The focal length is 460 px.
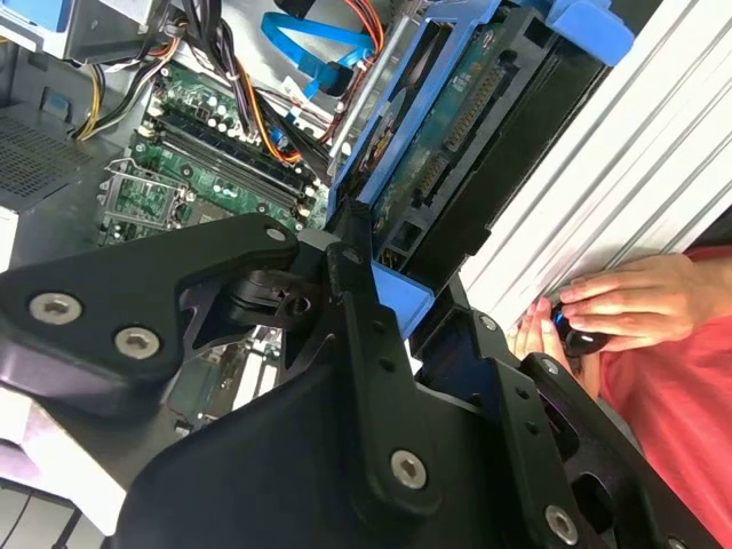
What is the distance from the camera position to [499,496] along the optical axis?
0.07 metres

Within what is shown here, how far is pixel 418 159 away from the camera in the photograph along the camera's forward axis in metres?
0.13

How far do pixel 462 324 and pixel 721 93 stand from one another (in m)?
0.44

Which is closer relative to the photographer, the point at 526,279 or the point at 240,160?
the point at 240,160

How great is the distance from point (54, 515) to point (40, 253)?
1578mm

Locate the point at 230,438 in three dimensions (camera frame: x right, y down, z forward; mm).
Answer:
(-19, 23, 64)

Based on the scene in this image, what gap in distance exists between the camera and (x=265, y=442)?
2.57 inches

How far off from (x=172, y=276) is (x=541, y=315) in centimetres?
46.7

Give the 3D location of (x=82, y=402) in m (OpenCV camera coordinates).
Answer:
(-0.039, 0.018, 0.063)

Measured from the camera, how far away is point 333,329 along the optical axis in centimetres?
9.1

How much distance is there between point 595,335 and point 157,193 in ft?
1.49

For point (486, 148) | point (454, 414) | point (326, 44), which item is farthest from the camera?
point (326, 44)

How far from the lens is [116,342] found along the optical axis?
2.54 inches

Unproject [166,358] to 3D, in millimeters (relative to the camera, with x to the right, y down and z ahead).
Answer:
(-29, 13, 66)

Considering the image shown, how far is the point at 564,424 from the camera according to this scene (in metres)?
0.11

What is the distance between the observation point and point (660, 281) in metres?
0.44

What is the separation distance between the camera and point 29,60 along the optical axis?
37.2 cm

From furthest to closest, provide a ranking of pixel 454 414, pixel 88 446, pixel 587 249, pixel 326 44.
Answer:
pixel 587 249, pixel 326 44, pixel 454 414, pixel 88 446

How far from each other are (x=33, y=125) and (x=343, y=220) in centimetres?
36.8

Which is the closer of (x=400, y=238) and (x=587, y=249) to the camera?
(x=400, y=238)

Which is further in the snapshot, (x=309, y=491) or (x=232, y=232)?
(x=232, y=232)

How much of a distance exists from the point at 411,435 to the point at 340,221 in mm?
87

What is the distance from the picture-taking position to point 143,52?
1.002 feet
